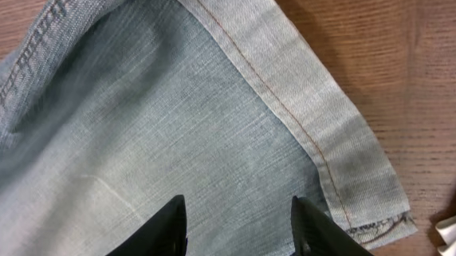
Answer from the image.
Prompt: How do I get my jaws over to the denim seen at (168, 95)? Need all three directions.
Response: Estimate: 4.6 centimeters left, 1.6 centimeters up and 7.3 centimeters forward.

